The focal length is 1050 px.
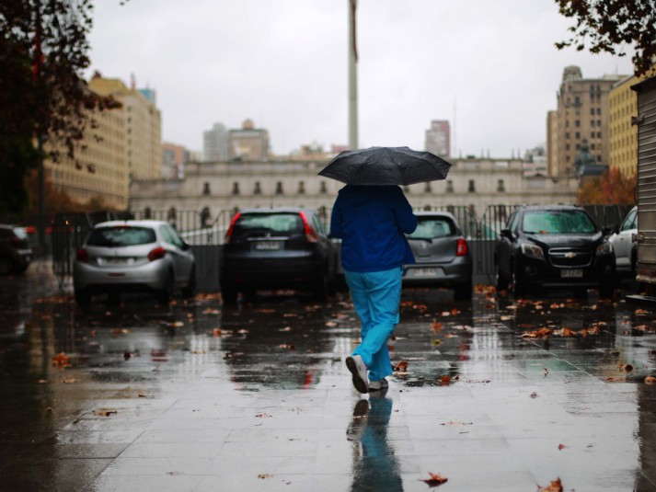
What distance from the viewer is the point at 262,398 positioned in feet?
26.6

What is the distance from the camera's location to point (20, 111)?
23.6 meters

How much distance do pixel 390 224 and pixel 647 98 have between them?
14.0 feet

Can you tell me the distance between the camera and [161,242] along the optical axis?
64.0 feet

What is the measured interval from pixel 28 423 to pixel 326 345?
5.10m

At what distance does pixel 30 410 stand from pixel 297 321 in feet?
25.0

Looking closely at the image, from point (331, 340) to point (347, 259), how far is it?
4233 mm

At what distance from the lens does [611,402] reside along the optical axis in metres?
7.51

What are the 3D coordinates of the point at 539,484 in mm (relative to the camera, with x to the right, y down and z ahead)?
(1055, 1188, 5186)

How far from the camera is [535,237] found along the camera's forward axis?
1882 cm

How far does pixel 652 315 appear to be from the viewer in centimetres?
1457

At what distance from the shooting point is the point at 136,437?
6705 mm

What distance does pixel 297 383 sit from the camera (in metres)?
8.93

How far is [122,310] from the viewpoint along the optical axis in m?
18.4

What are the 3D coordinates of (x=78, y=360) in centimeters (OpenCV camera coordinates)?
(-260, 119, 1101)

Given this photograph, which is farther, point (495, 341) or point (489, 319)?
point (489, 319)

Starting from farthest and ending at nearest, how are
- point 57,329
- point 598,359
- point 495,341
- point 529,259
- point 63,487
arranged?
1. point 529,259
2. point 57,329
3. point 495,341
4. point 598,359
5. point 63,487

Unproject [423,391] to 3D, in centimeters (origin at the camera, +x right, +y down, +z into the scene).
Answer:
(76, 115, 829)

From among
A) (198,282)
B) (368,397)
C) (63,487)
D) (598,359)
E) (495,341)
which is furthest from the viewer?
(198,282)

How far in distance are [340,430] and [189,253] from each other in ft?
50.2

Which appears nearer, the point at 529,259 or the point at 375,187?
the point at 375,187

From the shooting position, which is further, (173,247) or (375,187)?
(173,247)

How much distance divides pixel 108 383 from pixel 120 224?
1050 centimetres
